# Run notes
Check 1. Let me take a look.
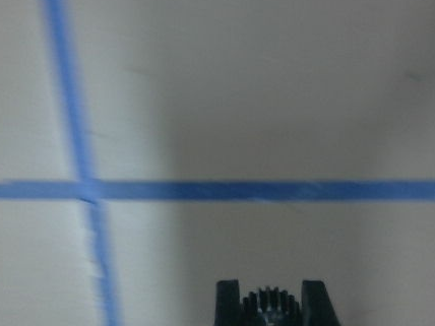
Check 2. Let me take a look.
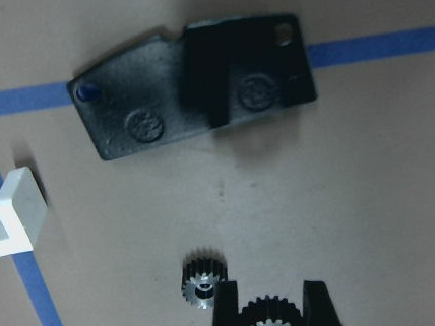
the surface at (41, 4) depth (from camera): 16.6 cm
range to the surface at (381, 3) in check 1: 18.6 cm
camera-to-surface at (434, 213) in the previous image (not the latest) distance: 21.2 cm
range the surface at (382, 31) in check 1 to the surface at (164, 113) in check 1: 10.0 cm
